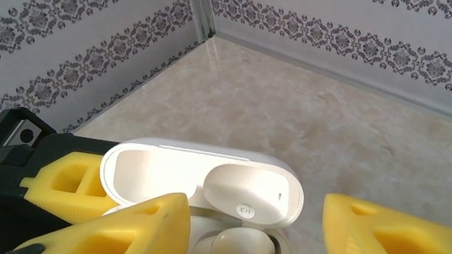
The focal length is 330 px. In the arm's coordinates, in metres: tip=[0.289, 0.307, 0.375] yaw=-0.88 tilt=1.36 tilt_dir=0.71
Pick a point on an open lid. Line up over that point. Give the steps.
Open lid: pixel (203, 182)
Where the gripper would land: (256, 214)
Gap right in the picture ≈ -0.015 m
Gap up in the picture ≈ 0.007 m
Picture right, in the arm's axes = (cos(yaw), sin(yaw)) = (cos(-0.88), sin(-0.88)) = (0.637, -0.771)
Picture up, in the arm's axes = (-sin(yaw), cos(yaw)) = (0.771, 0.637)
Move = gap right × picture right + gap up × picture up = -0.015 × (0.637, -0.771) + 0.007 × (0.771, 0.637) = (-0.004, 0.016) m
Target = tip + move = (0.289, 0.307) + (-0.004, 0.016) = (0.285, 0.323) m
Distance to move = √((-0.004)² + 0.016²) = 0.016 m
Lined up to begin with (within 0.02 m)? 0.016 < 0.02, so yes
